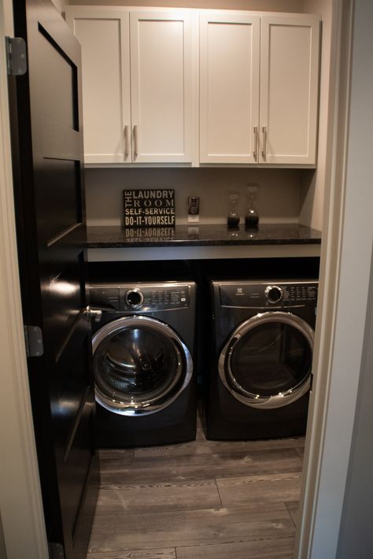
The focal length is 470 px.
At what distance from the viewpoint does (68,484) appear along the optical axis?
1.49 m

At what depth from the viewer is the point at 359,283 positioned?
1.25 m

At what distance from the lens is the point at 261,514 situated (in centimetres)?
204

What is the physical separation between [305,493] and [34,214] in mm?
1130

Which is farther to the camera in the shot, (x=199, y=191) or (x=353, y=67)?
(x=199, y=191)

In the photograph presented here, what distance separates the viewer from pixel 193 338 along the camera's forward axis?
2.38 m

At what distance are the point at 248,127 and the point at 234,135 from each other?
0.31 feet

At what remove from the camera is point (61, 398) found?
1423 mm

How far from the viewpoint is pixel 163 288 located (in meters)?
2.33

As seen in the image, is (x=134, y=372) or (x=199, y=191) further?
(x=199, y=191)

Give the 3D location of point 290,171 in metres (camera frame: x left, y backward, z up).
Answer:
(-0.70, -3.17, 0.73)

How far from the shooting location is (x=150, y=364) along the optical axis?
2.49m

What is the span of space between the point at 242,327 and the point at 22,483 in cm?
135

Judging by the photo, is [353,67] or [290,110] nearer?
[353,67]

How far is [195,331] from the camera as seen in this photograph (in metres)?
2.38

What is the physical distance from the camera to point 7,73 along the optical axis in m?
1.06

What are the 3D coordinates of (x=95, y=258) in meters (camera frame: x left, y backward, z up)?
(0.48, -2.47, 0.11)

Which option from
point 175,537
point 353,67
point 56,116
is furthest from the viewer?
point 175,537

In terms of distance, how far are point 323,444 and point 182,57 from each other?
2181 millimetres

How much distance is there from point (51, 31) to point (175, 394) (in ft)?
5.68

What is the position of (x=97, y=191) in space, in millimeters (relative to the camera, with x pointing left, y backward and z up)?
(573, -3055, 568)

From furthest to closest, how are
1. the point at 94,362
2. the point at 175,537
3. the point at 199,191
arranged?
1. the point at 199,191
2. the point at 94,362
3. the point at 175,537

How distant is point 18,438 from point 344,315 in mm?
921
